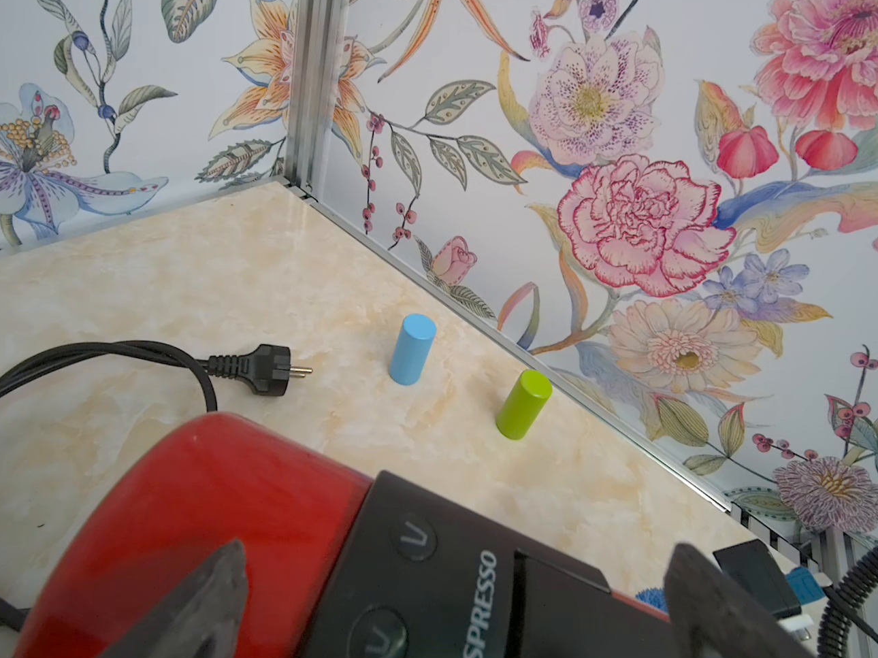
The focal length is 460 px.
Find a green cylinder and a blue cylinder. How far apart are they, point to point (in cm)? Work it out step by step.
Green cylinder: pixel (529, 393), depth ≈ 38.2 cm
Blue cylinder: pixel (416, 336), depth ≈ 38.0 cm
Gap in the image plane ≈ 10.4 cm
Depth gap = 38.2 - 38.0 = 0.2 cm
Total distance = √(gap in the image plane² + depth gap²) = √(10.4² + 0.2²) = 10.4 cm
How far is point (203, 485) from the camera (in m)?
0.11
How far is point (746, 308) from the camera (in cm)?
42.8
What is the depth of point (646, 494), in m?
0.41
